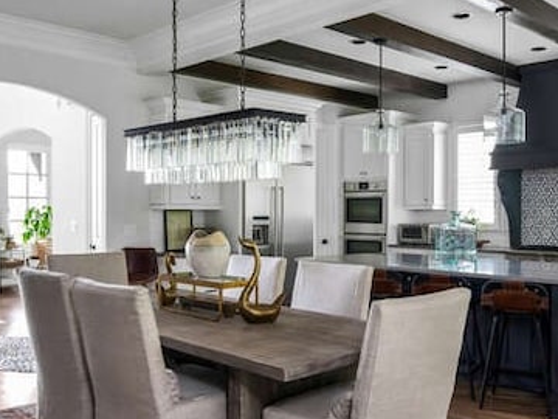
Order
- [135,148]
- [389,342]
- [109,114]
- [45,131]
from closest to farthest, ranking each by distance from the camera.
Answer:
[389,342] < [135,148] < [109,114] < [45,131]

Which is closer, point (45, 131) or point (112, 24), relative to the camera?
point (112, 24)

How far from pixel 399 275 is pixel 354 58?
2.43 metres

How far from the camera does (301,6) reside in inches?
171

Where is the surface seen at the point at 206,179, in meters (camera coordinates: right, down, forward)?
(-0.38, -0.16, 3.44)

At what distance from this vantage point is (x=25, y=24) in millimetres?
5373

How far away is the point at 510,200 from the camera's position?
671 cm

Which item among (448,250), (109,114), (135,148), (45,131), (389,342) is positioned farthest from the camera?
(45,131)

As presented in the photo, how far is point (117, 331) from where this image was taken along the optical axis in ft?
8.32

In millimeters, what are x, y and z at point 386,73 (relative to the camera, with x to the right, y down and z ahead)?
(1131, -1416, 6698)

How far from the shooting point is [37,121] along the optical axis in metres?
8.97

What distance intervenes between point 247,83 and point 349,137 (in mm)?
1646

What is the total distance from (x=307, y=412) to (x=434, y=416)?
48 cm

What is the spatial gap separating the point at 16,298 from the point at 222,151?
6.60 metres

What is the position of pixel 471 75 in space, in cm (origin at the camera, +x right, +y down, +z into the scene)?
(204, -141, 670)

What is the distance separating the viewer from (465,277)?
4.17 m

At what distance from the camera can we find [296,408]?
7.99 ft

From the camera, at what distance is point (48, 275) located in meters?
2.93

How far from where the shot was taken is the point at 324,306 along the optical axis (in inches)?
140

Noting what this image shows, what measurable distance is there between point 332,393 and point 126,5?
11.5 ft

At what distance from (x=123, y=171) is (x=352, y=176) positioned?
110 inches

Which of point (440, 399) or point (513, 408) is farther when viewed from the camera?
point (513, 408)
